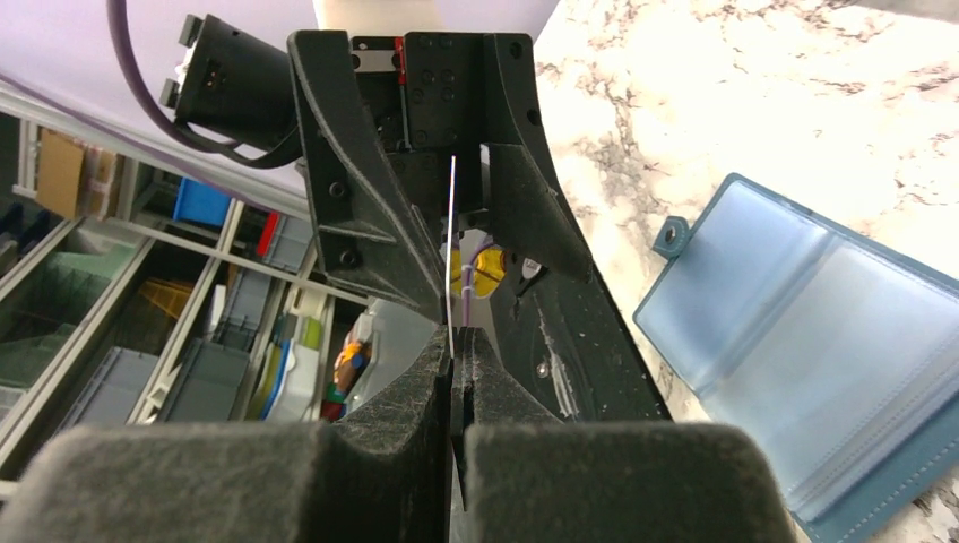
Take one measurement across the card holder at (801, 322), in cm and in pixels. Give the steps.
True span ~ 14.0 cm
Opposite edges: (710, 204), (909, 437)
Span in pixels = sqrt((909 - 710)**2 + (437 - 204)**2) = 306 px
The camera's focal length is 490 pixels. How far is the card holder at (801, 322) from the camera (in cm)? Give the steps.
Distance from the camera = focal length * true span / span in pixels = 490 * 14.0 / 306 = 22.4 cm
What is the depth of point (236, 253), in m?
2.45
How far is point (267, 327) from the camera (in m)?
2.33
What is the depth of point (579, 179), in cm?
42.6
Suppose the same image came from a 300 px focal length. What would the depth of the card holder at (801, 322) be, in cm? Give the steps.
Distance from the camera = focal length * true span / span in pixels = 300 * 14.0 / 306 = 13.7 cm
